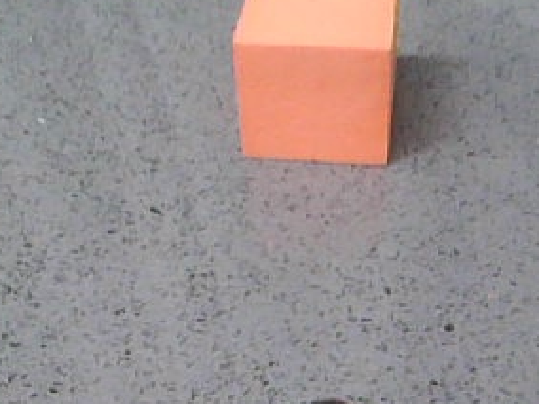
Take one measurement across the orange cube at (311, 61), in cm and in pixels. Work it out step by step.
Real span ≈ 6.1 cm
Edges: (235, 58), (394, 66)
Apparent span = √((394 - 235)² + (66 - 58)²) = 159 px
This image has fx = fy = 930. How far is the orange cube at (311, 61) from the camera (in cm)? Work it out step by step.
Distance = focal length × real span / apparent span = 930 × 6.1 / 159 = 35.7 cm
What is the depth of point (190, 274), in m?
0.352
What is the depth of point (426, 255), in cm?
35.7
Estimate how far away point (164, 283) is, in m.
0.349
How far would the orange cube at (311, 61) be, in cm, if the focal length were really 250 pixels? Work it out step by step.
Distance = focal length × real span / apparent span = 250 × 6.1 / 159 = 9.6 cm
